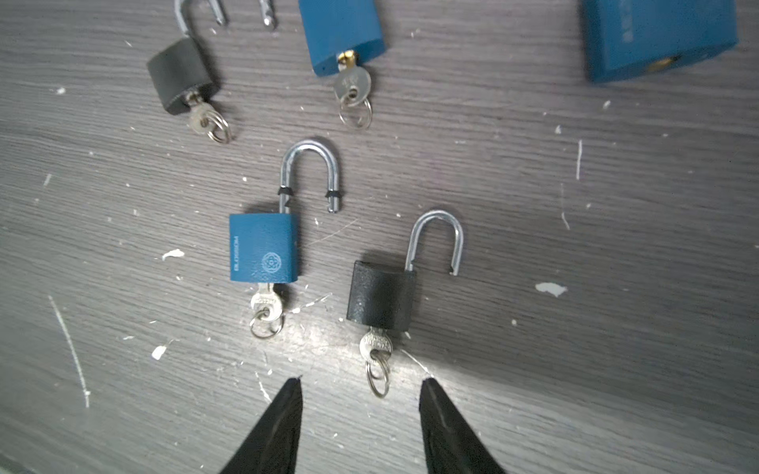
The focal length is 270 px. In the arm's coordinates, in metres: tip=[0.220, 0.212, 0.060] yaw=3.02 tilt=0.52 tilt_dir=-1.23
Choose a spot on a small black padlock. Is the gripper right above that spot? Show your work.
Small black padlock: at (380, 301)
Where the gripper would land: (381, 342)
Error right in the picture ≈ 0.001 m
Error up in the picture ≈ 0.022 m
Picture right, in the arm's axes = (cos(yaw), sin(yaw)) = (cos(3.02), sin(3.02)) = (-0.993, 0.121)
Picture up, in the arm's axes = (-sin(yaw), cos(yaw)) = (-0.121, -0.993)
Move = error right × picture right + error up × picture up = 0.001 × (-0.993, 0.121) + 0.022 × (-0.121, -0.993) = (-0.004, -0.022) m
Target = tip + move = (0.220, 0.212) + (-0.004, -0.022) = (0.216, 0.190) m
Length of the move = √((-0.004)² + (-0.022)²) = 0.022 m
Lined up (within 0.02 m)? 0.022 ≥ 0.02, so no
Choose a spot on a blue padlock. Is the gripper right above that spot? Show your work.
Blue padlock: at (644, 36)
Where the gripper would land: (381, 342)
Error right in the picture ≈ 0.106 m
Error up in the picture ≈ 0.124 m
Picture right, in the arm's axes = (cos(yaw), sin(yaw)) = (cos(3.02), sin(3.02)) = (-0.993, 0.121)
Picture up, in the arm's axes = (-sin(yaw), cos(yaw)) = (-0.121, -0.993)
Move = error right × picture right + error up × picture up = 0.106 × (-0.993, 0.121) + 0.124 × (-0.121, -0.993) = (-0.120, -0.110) m
Target = tip + move = (0.220, 0.212) + (-0.120, -0.110) = (0.100, 0.102) m
Length of the move = √((-0.120)² + (-0.110)²) = 0.163 m
Lined up (within 0.02 m)? 0.163 ≥ 0.02, so no
